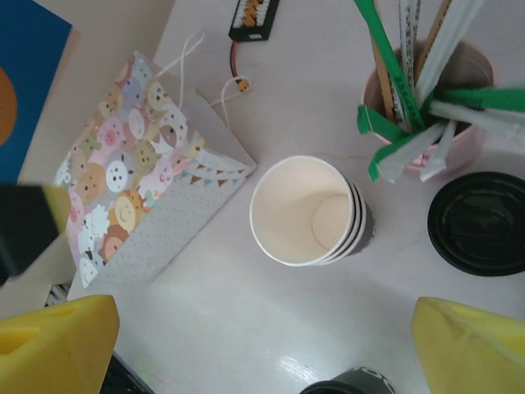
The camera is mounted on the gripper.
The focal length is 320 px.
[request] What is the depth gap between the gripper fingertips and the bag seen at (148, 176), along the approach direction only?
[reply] 11.6 in
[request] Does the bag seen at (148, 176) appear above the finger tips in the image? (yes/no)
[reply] Yes
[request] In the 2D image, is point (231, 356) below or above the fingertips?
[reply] Below
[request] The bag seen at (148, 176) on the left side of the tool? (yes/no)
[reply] Yes
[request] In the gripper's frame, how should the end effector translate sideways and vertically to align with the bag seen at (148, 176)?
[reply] Left by 5.6 in, then down by 3.3 in
